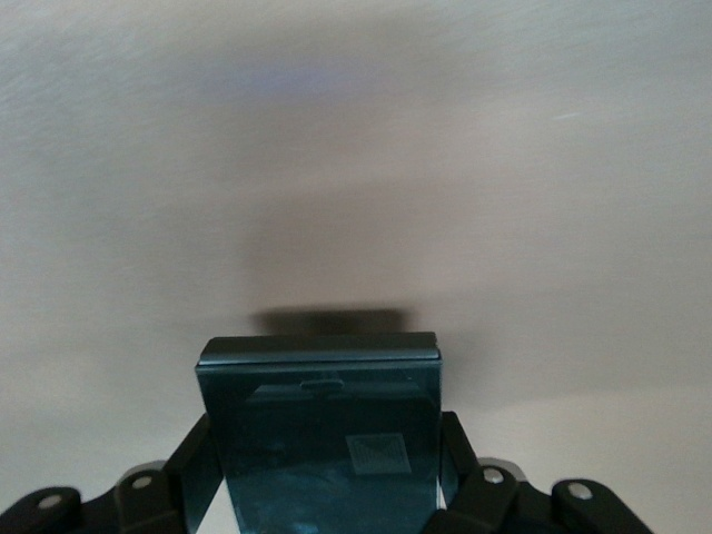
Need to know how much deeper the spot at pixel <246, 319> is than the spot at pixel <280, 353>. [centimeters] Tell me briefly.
2.4 cm, approximately.
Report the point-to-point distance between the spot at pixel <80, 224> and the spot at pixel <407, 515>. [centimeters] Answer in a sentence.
It's about 14.5 cm.
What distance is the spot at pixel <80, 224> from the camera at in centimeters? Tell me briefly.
Somewhere near 13.9 cm.
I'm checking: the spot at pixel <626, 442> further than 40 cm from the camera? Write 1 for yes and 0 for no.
0
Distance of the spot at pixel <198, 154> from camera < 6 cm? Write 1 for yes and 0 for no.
0
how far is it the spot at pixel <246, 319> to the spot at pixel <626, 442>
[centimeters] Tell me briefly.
16.3 cm or so.
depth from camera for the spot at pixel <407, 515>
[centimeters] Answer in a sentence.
I'd estimate 14.5 cm.
